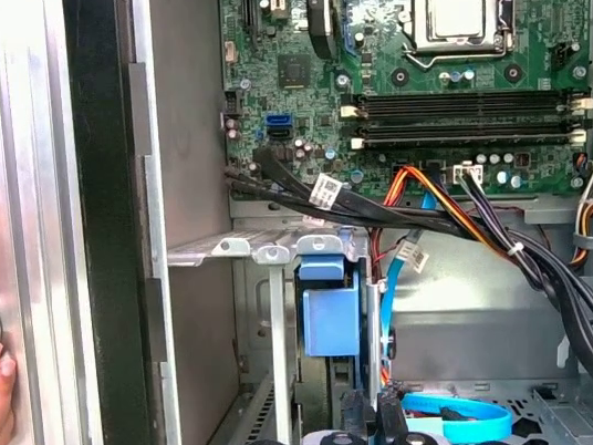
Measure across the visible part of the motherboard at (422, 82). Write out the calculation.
Physical size ≈ 24.4 cm
Edges: (224, 82), (588, 82)
Apparent size = 588 - 224 = 364 px
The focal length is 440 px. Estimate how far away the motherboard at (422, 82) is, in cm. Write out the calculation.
Depth = focal length * physical size / apparent size = 440 * 24.4 / 364 = 29.5 cm
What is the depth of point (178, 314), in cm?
22.5
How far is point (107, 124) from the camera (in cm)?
14.7
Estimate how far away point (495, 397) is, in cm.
32.1
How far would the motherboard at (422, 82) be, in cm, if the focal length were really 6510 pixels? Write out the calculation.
Depth = focal length * physical size / apparent size = 6510 * 24.4 / 364 = 436.4 cm
